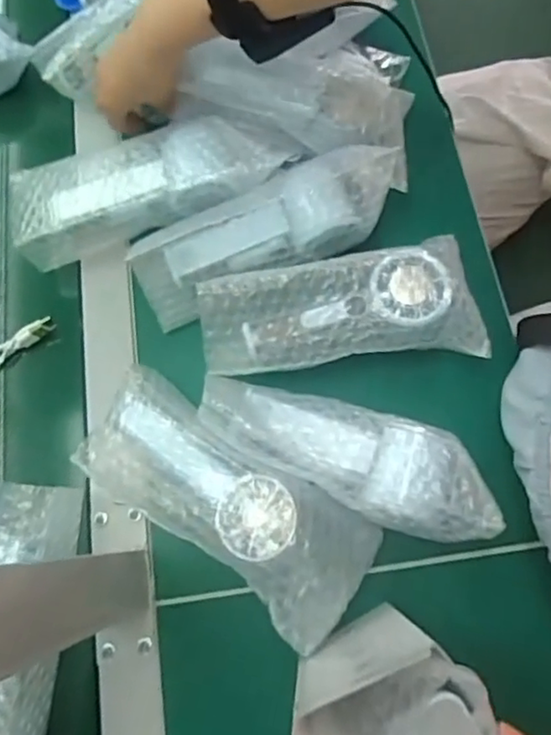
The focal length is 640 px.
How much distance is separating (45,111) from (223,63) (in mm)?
240

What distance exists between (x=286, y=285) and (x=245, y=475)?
129 mm

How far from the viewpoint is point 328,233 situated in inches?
18.92

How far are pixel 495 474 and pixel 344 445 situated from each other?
0.468 ft

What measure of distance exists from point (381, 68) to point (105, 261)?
311 mm

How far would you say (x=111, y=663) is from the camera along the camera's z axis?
46.5 centimetres

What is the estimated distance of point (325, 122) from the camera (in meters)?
0.491

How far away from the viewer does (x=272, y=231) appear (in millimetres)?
489

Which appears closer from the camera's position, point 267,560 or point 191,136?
point 267,560

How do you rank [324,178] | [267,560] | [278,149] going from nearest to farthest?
[267,560]
[324,178]
[278,149]

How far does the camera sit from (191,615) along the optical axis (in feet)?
1.561

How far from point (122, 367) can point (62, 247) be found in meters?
0.116

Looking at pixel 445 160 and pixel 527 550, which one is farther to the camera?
pixel 445 160

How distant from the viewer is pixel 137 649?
0.468 metres

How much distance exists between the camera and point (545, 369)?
43.6cm

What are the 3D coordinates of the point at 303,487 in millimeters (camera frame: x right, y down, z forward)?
(17, 75, 428)

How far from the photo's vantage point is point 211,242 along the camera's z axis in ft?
1.588

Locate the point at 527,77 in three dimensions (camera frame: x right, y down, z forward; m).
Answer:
(0.467, -0.536, 1.135)

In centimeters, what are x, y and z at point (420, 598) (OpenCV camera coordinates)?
(9.9, 15.6, 47.0)

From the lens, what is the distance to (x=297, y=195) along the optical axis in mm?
464

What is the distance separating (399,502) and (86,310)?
0.297 metres

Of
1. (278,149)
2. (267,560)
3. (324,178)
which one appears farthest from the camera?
(278,149)
